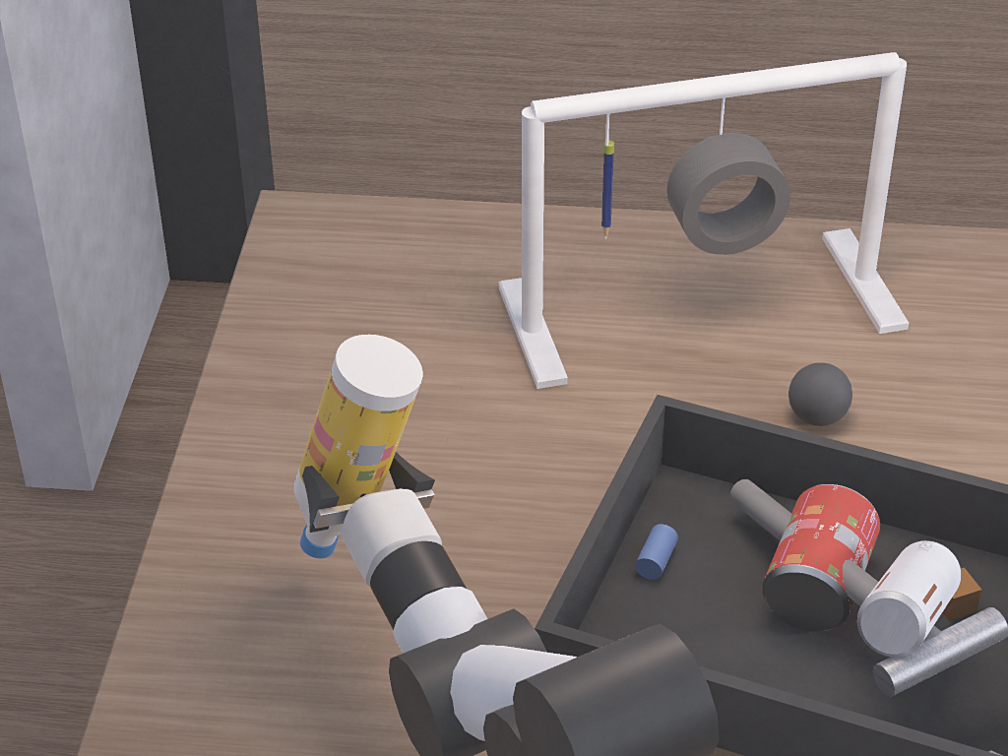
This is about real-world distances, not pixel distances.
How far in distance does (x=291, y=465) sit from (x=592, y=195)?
4.997 feet

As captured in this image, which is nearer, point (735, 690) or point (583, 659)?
point (583, 659)

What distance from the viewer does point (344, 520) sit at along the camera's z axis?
5.077 feet

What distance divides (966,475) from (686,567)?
250 mm

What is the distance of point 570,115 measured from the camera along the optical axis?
69.61 inches

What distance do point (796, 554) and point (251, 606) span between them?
0.459 metres

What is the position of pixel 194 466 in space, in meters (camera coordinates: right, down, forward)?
(-0.283, 0.080, 1.800)

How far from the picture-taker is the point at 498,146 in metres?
3.346

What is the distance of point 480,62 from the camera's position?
3548 millimetres

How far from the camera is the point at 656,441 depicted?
174.8cm

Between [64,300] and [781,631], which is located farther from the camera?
[64,300]

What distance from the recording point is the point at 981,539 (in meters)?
1.702

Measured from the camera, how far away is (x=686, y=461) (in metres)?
1.779

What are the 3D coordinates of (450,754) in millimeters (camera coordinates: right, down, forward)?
(-38, 270, 1414)

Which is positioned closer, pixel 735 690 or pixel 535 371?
pixel 735 690

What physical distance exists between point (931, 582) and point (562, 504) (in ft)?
1.196

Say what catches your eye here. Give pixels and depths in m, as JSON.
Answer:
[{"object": "ball", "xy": [820, 394], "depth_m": 1.797}, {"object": "can", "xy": [820, 557], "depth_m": 1.602}]

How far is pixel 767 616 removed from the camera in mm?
1652
